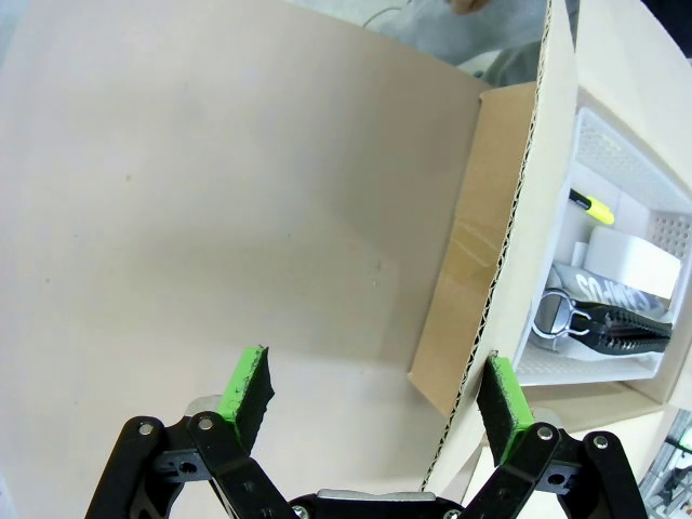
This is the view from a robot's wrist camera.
dist the surface at column 201, row 243 to the surface at column 16, row 263, in inches?
5.8 inches
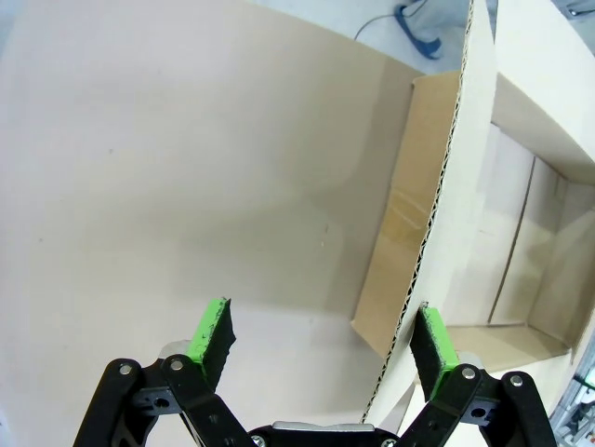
dist the surface at column 224, row 45 to the surface at column 370, row 152, in inches?
6.2 inches
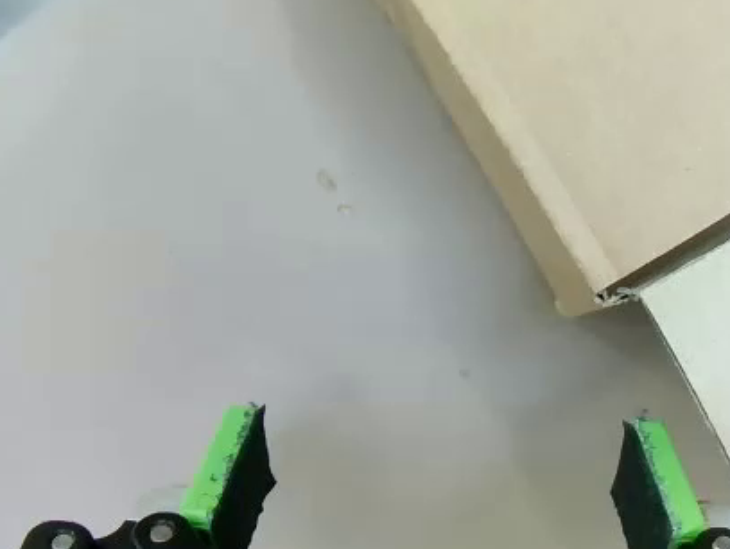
dist the surface at column 402, row 548 to the surface at column 698, row 467, in inches?
4.6 inches
